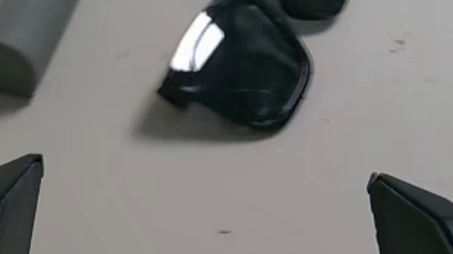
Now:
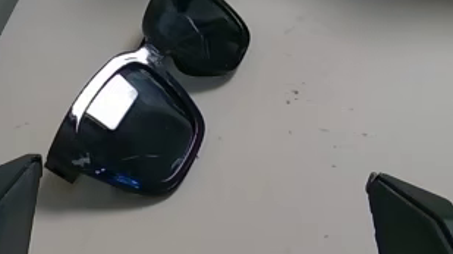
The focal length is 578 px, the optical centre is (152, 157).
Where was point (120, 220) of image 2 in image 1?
[227, 154]
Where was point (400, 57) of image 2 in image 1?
out of view
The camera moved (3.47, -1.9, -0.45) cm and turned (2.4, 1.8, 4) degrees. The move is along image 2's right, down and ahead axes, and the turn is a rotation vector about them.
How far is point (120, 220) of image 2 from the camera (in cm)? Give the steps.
In image 1: (227, 154)
Lens distortion: small
Corrected for the turn = (227, 154) rotated by (-2.4, -1.8, -4) degrees = (209, 174)
Disparity in x = 209 - 120 = 89 px
Pixels from centre = 209 - 152 = 57 px
Depth = (focal length * move right - pixels from centre * move ahead) / disparity = (578 * 3.47 - 57 * (-0.45)) / 89 = (2005.66 - (-25.65)) / 89 = 2031.31 / 89 = 22.8 cm
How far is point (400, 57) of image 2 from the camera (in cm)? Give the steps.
In image 1: out of view, so can't triangulate
Depth by eye ≈ 29.8 cm
